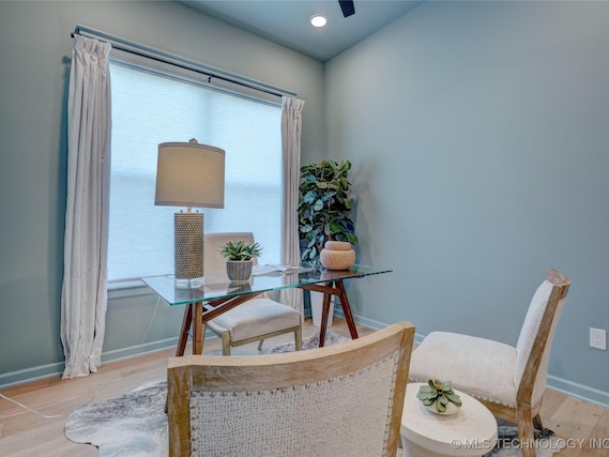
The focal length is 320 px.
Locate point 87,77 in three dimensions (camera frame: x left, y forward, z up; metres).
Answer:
(1.45, 2.11, 1.01)

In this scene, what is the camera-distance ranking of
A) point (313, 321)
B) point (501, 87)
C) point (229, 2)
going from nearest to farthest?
point (501, 87) < point (229, 2) < point (313, 321)

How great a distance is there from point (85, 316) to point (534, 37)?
3521mm

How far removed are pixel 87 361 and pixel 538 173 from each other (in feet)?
10.7

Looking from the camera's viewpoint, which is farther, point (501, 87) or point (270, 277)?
point (501, 87)

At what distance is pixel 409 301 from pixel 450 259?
53 cm

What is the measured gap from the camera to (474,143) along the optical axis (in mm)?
2371

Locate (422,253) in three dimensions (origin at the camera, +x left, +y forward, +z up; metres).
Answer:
(-1.01, 2.70, -0.21)

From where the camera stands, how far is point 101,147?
2181mm

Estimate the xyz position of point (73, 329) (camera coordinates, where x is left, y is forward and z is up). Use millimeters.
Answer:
(1530, 2084, -666)

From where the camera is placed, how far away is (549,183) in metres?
2.01

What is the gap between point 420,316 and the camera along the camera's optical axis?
107 inches

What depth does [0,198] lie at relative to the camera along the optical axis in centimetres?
194

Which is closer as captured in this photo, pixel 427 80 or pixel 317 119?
pixel 427 80

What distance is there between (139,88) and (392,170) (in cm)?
223

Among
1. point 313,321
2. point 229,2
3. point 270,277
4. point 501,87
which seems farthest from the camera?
point 313,321

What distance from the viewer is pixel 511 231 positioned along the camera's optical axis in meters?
2.18

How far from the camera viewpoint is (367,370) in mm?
570

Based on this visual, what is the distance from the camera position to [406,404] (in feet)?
3.84

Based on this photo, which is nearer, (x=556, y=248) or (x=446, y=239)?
(x=556, y=248)

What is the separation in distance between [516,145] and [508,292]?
1.02m

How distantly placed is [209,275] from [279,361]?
5.14 ft

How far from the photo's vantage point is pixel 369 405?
0.60m
